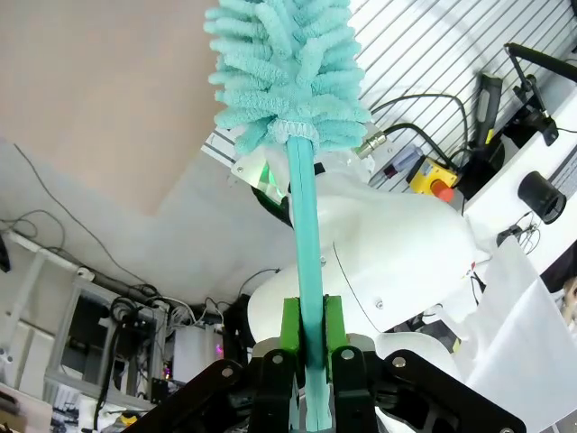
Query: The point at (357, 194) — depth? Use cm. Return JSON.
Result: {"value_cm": 36.5}
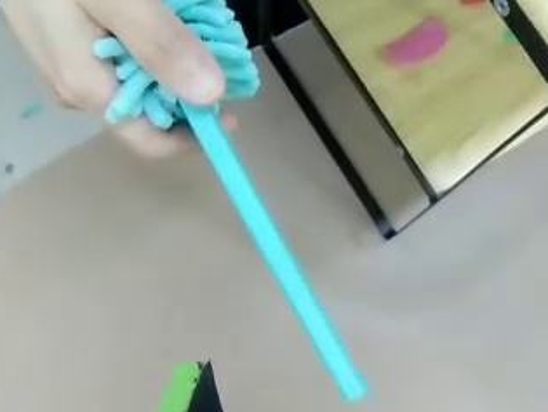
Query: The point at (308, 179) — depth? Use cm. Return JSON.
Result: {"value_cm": 52.9}
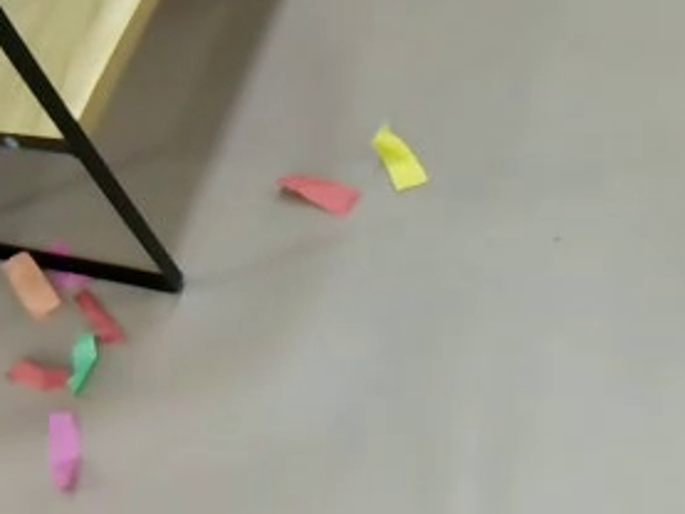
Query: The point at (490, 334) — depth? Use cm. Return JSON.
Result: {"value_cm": 49.5}
